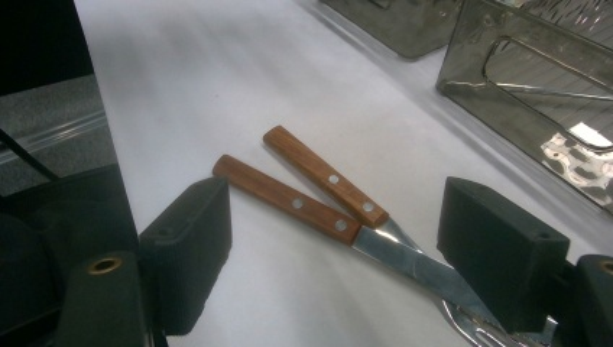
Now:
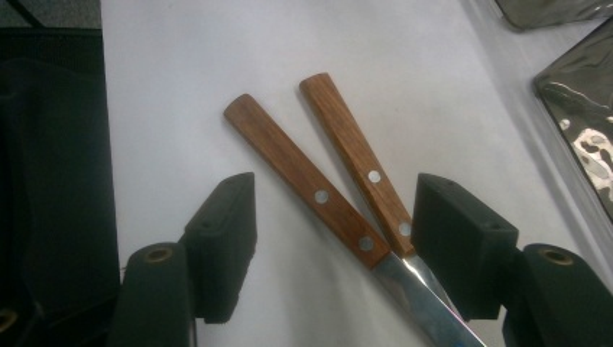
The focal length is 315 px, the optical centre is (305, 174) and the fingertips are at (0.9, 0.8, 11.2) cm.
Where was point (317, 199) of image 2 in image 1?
[295, 206]
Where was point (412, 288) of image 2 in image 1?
[389, 248]
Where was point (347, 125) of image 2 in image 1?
[304, 152]
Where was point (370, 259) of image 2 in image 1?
[347, 236]
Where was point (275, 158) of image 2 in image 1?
[256, 189]
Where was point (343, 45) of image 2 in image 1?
[288, 106]
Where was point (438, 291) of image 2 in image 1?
[412, 244]
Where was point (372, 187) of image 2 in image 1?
[334, 186]
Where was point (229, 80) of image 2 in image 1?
[211, 149]
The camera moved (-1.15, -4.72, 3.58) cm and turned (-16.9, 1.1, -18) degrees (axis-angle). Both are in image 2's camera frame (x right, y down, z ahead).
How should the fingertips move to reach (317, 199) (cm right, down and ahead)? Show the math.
Same point in image 1: (295, 206)
Lens distortion: small
Corrected for the turn = (295, 206) rotated by (16.9, -1.1, 18) degrees = (294, 108)
Disparity in y = 108 - 199 = -91 px
Pixels from centre = 108 - 174 = -66 px
Depth = (focal length * move down - pixels from centre * move ahead) / disparity = (315 * (-4.72) - (-66) * 3.58) / (-91) = (-1486.8 - (-236.28)) / (-91) = -1250.52 / (-91) = 13.7 cm
Right of the camera = (x - centre x) * depth / focal length = (317 - 305) * 13.7 / 315 = 0.5 cm
Down from the camera = (y - centre y) * depth / focal length = (199 - 174) * 13.7 / 315 = 1.1 cm
From the fingertips = (right, down, depth) - fingertips = (0.5, 1.1, 13.7) - (0.9, 0.8, 11.2) = (-0.4, 0.3, 2.5) cm
If I closed now, would that point be between the fingertips? no
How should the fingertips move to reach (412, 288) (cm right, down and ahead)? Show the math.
Same point in image 1: (389, 248)
Lens distortion: small
Corrected for the turn = (389, 248) rotated by (16.9, -1.1, 18) degrees = (368, 176)
Disparity in y = 176 - 288 = -112 px
Pixels from centre = 176 - 174 = 2 px
Depth = (focal length * move down - pixels from centre * move ahead) / disparity = (315 * (-4.72) - 2 * 3.58) / (-112) = (-1486.8 - 7.16) / (-112) = -1493.96 / (-112) = 13.3 cm
Right of the camera = (x - centre x) * depth / focal length = (412 - 305) * 13.3 / 315 = 4.5 cm
Down from the camera = (y - centre y) * depth / focal length = (288 - 174) * 13.3 / 315 = 4.8 cm
From the fingertips = (right, down, depth) - fingertips = (4.5, 4.8, 13.3) - (0.9, 0.8, 11.2) = (3.6, 4.0, 2.1) cm
If I closed now, would that point be between the fingertips? no
